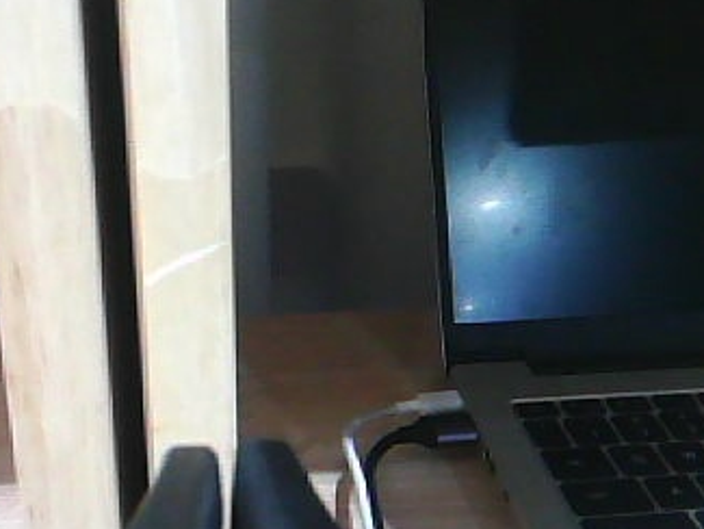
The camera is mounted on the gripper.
The distance from the camera to the wooden post at 174,102 is 15.1 centimeters.
The z-distance from the camera to the point at 510,517 is 37.5 centimeters.
Relative to the camera, the point at 193,467 sits at a depth of 10.7 centimeters.
Of the two, the point at 191,29 and the point at 412,456, the farther is the point at 412,456.
The camera's distance to the point at 635,148 comes out to 45.3 centimeters.
The distance between the lens and the point at 666,371 is 45.8 centimeters.
The photo places the point at 464,226 at a depth of 44.8 centimeters.
